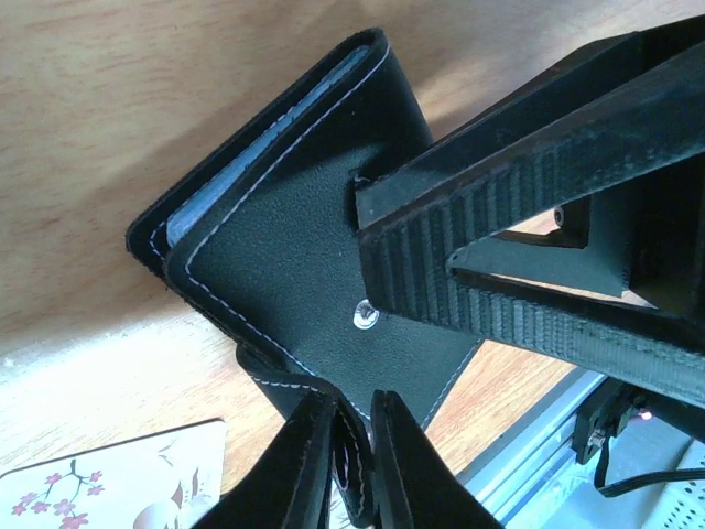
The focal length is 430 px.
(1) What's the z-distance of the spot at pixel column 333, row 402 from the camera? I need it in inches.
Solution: 3.4 inches
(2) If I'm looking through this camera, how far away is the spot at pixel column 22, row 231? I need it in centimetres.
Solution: 8.3 centimetres
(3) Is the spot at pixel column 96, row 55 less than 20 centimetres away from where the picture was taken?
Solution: yes
